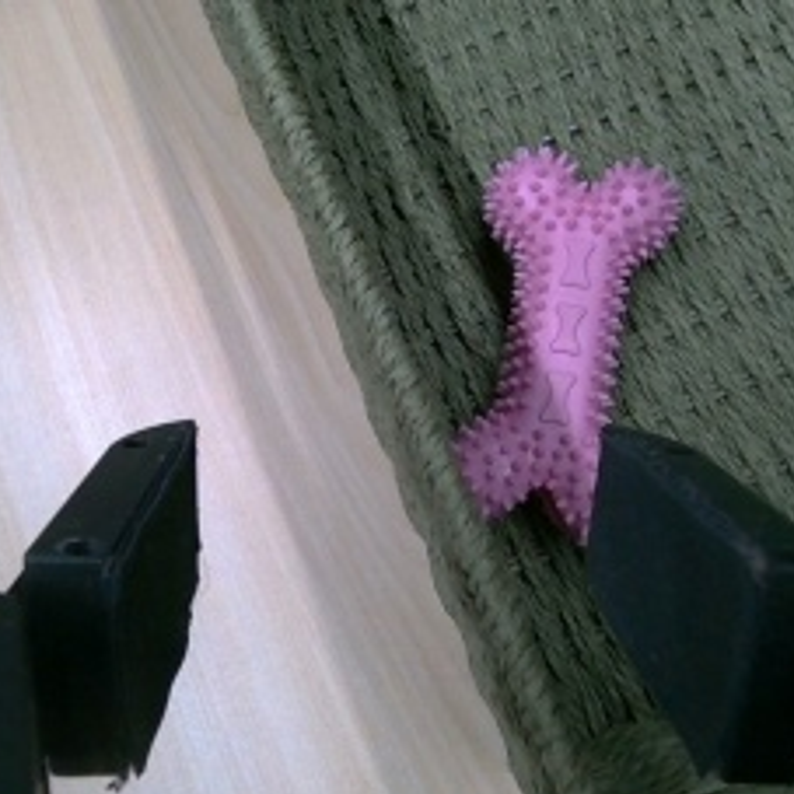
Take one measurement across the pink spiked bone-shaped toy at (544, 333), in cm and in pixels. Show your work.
Real span ≈ 10.2 cm
Edges: (493, 514), (586, 188)
Span in pixels = sqrt((586 - 493)^2 + (514 - 188)^2) = 339 px
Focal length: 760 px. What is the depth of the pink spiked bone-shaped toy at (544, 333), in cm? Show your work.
Distance = focal length * real span / span in pixels = 760 * 10.2 / 339 = 22.9 cm
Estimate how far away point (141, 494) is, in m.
0.082
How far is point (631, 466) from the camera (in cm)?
9.3
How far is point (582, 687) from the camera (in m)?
0.229
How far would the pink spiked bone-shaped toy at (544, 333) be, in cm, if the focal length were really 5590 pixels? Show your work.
Distance = focal length * real span / span in pixels = 5590 * 10.2 / 339 = 168.2 cm
